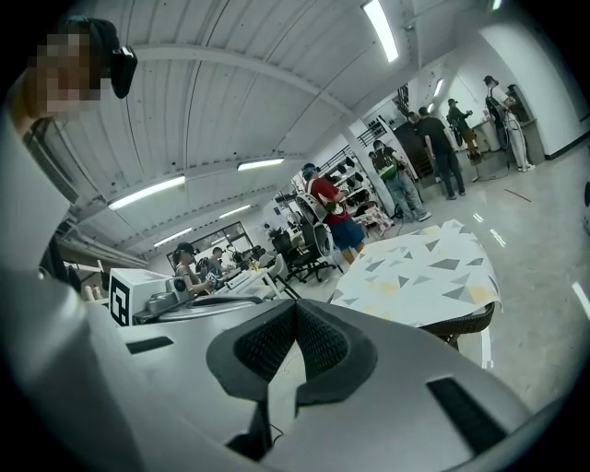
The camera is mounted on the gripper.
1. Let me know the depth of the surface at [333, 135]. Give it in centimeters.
It's roughly 336.1 centimeters from the lens.
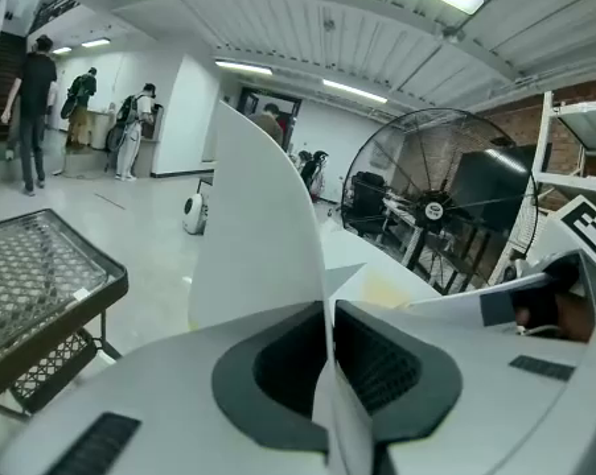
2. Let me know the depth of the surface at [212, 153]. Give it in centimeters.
It's roughly 488.5 centimeters from the lens.
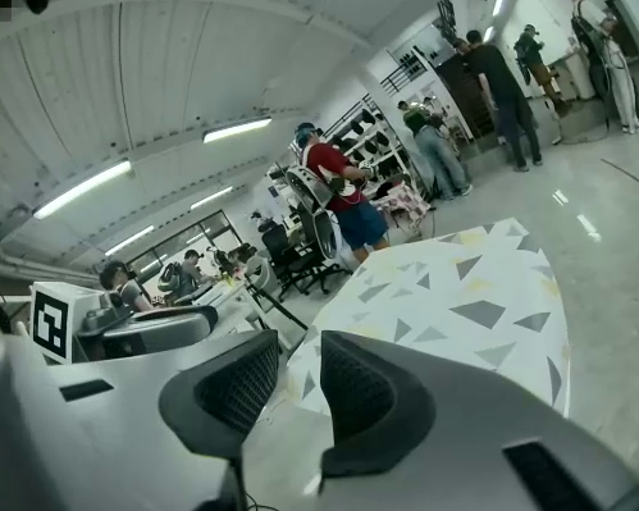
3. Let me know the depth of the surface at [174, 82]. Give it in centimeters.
It's roughly 123.5 centimeters from the lens.
